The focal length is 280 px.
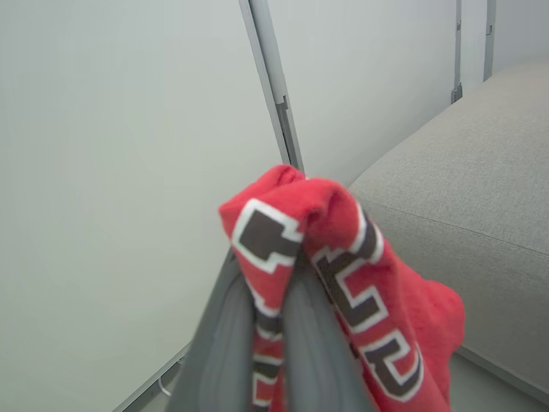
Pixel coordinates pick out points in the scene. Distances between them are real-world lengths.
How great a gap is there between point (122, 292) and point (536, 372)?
686mm

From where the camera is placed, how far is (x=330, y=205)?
69 millimetres

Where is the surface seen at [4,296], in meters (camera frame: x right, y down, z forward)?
(-0.426, 0.143, 0.424)

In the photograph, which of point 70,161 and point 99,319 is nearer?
point 70,161

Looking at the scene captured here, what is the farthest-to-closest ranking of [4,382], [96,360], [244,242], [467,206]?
[96,360] > [4,382] > [467,206] > [244,242]

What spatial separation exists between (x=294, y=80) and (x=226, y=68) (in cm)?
20.4

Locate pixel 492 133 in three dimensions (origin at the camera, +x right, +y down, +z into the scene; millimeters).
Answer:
(423, -141, 524)

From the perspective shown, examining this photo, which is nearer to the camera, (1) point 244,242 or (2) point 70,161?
(1) point 244,242

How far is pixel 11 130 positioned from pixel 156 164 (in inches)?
8.55

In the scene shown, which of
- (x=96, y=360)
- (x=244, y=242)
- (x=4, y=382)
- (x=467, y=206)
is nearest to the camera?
(x=244, y=242)

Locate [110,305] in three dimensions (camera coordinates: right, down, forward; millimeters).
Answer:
(-318, 192, 539)

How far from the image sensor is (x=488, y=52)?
1.17m

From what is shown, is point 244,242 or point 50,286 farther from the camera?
point 50,286

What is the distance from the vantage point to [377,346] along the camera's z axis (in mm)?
80

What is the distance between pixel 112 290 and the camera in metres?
0.54

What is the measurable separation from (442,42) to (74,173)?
4.654 ft

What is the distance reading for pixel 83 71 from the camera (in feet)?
1.39

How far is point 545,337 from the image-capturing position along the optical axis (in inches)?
13.31

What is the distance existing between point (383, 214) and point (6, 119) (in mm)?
604

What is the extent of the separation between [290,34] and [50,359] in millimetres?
840

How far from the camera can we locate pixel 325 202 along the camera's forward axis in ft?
0.22

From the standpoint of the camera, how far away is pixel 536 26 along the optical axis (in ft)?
3.24

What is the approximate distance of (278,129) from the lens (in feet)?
2.35
